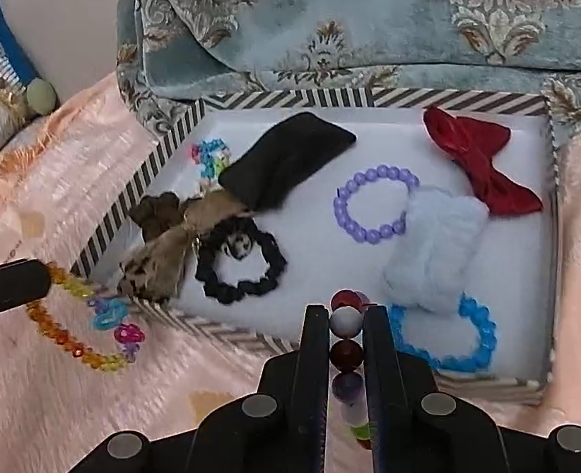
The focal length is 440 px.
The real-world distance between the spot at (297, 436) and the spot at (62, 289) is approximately 34.8 centimeters.
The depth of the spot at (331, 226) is 30.9 centimeters.
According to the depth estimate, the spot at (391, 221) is 29.4 centimeters from the camera.
